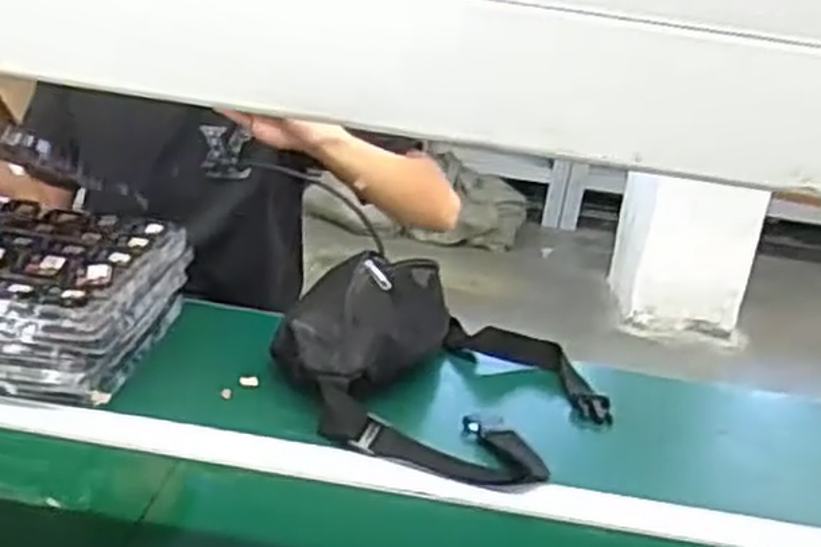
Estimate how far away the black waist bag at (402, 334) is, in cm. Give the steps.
Endpoints: (290, 308), (548, 479)
Real size ~ 30.5 cm
Size in the image = sqrt((548 - 290)**2 + (479 - 308)**2) = 310 px
Focal length ~ 940 px
Distance from the camera = focal length * real size / size in the image = 940 * 30.5 / 310 = 92.5 cm
